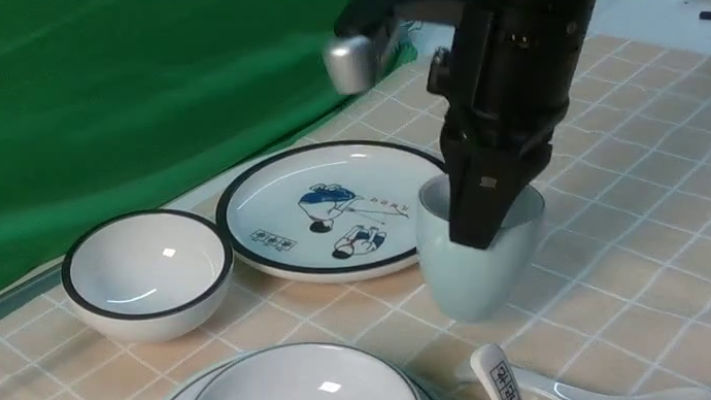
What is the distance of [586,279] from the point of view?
0.650m

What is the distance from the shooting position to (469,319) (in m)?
0.574

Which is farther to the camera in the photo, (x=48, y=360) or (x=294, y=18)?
(x=294, y=18)

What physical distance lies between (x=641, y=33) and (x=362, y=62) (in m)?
0.633

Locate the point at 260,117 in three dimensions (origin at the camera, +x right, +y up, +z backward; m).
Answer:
(-0.086, 0.075, -0.834)

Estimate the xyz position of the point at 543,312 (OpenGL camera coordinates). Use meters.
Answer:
(0.124, -0.075, -0.623)

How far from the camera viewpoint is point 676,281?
64.2 centimetres

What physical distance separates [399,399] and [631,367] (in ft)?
0.522

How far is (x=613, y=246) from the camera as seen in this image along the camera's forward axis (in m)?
0.681

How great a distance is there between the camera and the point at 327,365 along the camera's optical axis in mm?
532

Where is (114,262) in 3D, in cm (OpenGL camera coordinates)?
(-16.6, -4.3, -63.3)

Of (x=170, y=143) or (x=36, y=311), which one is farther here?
(x=170, y=143)

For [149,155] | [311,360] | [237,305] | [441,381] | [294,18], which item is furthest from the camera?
[294,18]

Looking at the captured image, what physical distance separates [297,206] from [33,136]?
209 mm

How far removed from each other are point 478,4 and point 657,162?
390 millimetres

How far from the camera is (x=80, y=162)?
0.711 metres

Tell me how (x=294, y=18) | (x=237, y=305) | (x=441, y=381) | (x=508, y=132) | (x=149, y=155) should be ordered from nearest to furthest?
(x=508, y=132) < (x=441, y=381) < (x=237, y=305) < (x=149, y=155) < (x=294, y=18)

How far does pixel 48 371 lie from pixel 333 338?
0.190 metres

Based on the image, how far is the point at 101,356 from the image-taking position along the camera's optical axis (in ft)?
2.005

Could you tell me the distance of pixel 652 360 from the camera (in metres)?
0.579

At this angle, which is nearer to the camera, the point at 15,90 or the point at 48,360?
the point at 48,360

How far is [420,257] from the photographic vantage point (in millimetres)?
552

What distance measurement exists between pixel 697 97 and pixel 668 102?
0.086ft
